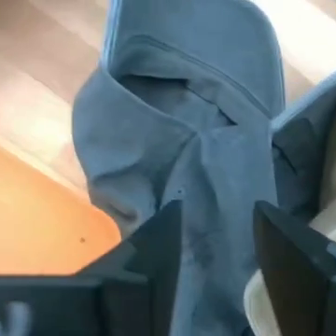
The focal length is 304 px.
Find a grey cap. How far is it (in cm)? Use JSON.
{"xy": [193, 140], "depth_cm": 17.9}
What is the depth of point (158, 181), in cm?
18.7
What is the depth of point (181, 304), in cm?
17.7
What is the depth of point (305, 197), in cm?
24.7
